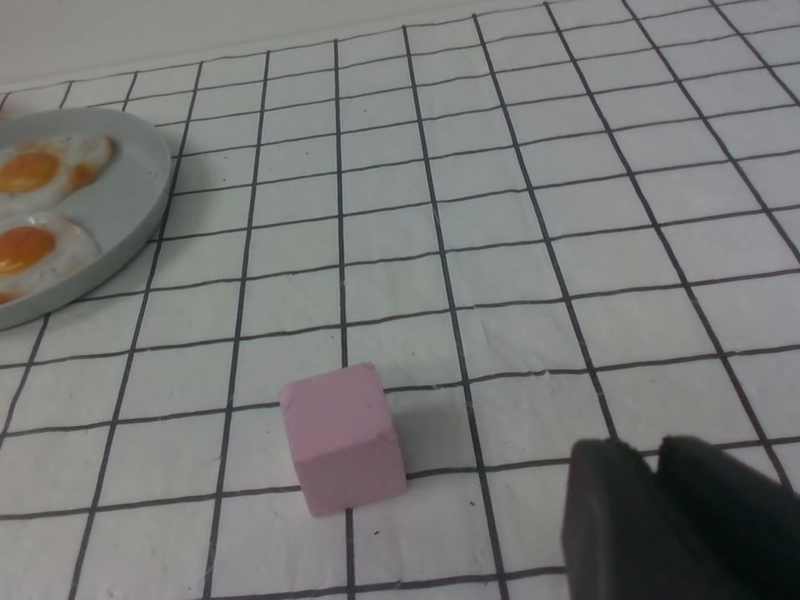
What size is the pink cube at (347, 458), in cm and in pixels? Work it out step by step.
True size ≈ 4.8 cm
Edge pixels: (324, 373), (361, 506)
Size in the image = sqrt((361 - 324)^2 + (506 - 373)^2) = 138 px
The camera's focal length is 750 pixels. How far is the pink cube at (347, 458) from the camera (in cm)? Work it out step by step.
Depth = focal length * true size / size in the image = 750 * 4.8 / 138 = 26.1 cm
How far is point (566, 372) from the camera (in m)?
0.293
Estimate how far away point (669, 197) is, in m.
0.358
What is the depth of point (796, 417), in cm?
26.4
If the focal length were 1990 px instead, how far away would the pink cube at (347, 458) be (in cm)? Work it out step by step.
Depth = focal length * true size / size in the image = 1990 * 4.8 / 138 = 69.2 cm
